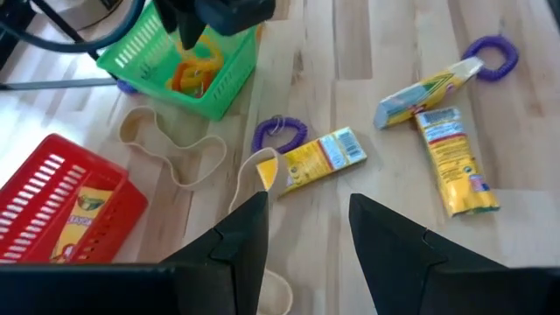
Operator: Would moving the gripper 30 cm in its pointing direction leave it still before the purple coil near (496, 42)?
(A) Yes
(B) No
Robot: B
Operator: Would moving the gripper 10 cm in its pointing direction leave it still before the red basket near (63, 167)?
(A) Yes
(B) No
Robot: A
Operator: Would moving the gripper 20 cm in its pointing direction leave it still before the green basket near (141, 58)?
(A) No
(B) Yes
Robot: B
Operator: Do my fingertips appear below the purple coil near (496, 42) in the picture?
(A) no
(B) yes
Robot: B
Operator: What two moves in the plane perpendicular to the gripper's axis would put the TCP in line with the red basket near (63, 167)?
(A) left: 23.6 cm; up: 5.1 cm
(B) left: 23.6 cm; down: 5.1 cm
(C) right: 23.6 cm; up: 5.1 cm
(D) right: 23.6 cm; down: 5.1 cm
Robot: B
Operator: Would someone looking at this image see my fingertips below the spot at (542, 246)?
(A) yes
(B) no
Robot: B
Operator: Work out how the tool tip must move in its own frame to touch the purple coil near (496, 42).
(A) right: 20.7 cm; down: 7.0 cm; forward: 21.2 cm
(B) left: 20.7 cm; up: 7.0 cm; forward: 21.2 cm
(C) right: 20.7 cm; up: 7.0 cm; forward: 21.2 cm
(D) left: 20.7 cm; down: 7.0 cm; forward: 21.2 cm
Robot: C
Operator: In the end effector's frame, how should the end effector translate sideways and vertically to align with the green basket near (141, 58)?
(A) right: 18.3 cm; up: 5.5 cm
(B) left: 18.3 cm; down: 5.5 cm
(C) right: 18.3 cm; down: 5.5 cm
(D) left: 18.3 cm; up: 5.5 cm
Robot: D
